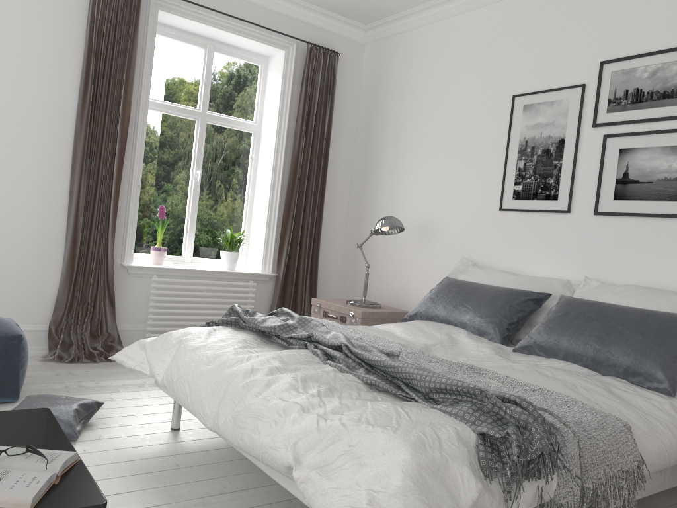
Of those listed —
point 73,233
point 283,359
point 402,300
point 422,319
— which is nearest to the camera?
point 283,359

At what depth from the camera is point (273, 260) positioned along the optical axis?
5.14m

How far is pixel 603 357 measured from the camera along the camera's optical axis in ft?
8.92

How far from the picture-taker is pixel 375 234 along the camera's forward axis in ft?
14.5

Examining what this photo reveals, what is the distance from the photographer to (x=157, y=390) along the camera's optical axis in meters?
3.58

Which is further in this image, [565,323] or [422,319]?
[422,319]

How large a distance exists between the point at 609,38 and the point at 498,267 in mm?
1597

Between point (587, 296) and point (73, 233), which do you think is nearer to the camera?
point (587, 296)

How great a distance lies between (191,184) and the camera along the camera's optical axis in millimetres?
5006

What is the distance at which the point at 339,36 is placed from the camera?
5.36 metres

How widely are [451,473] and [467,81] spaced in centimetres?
354

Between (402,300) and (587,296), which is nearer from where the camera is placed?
(587,296)

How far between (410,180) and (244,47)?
1860 mm

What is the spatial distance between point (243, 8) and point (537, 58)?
2.37 metres

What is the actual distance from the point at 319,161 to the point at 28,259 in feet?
8.05

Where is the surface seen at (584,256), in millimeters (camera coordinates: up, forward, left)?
(-14, 3591, -1504)

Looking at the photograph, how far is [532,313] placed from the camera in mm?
3363

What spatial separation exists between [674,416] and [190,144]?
4045 mm

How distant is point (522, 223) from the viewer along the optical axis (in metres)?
3.97

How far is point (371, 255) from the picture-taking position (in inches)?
206

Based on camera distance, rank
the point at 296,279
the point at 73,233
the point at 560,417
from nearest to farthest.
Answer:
the point at 560,417 < the point at 73,233 < the point at 296,279

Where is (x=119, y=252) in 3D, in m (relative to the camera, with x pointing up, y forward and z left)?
(0.01, 4.37, 1.63)

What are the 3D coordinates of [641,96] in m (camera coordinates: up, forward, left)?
(0.91, 3.37, -1.74)
